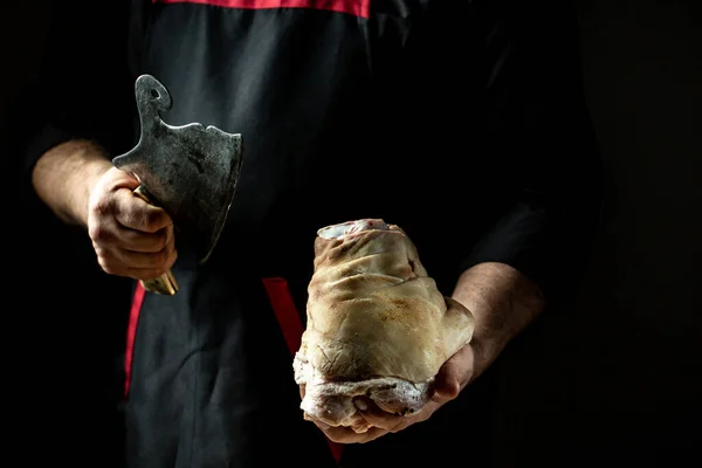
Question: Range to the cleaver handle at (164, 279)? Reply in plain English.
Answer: 1068 mm.

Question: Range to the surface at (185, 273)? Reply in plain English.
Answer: 1124 mm.

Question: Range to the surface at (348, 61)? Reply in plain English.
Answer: 1079 mm.

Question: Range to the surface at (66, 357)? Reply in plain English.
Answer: 1338 mm.

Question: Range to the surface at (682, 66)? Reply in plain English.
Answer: 1258 mm.

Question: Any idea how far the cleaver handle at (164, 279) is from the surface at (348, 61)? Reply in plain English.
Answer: About 275 mm.

